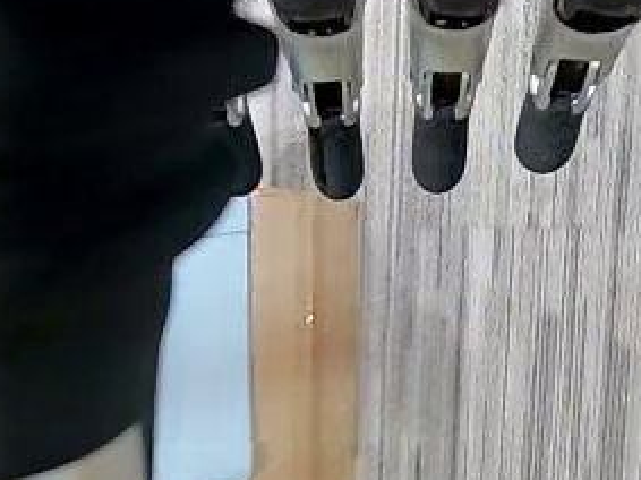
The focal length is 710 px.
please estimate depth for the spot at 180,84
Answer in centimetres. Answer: 5.7 cm
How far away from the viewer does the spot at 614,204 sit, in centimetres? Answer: 63.1 cm
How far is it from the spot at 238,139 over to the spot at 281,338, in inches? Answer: 33.4 in
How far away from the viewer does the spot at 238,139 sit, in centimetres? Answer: 7.2 cm
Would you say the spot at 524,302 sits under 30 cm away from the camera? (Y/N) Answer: N
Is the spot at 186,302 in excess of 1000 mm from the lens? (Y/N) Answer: N
